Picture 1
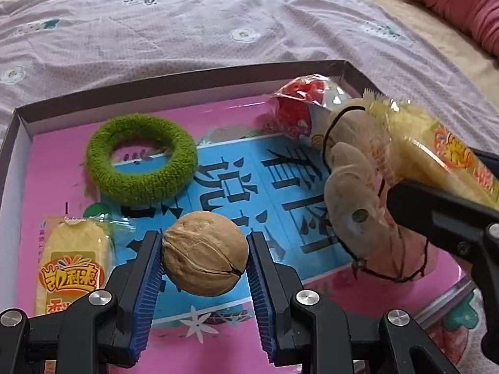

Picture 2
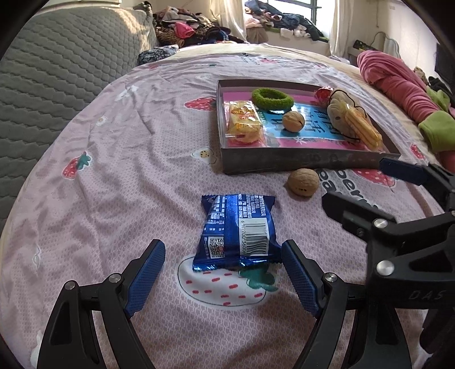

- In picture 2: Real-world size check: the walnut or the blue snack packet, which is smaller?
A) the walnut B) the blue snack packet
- A
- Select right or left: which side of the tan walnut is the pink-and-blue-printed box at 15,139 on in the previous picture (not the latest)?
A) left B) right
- A
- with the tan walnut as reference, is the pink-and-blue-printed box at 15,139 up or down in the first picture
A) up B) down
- A
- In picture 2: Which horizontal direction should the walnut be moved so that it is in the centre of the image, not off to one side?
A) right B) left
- B
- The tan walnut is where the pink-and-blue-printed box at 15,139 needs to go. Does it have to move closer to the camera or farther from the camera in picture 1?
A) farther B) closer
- B
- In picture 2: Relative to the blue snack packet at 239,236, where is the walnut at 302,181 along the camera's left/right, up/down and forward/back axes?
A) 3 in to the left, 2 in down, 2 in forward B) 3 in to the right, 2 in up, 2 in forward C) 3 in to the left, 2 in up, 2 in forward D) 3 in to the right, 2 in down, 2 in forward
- B
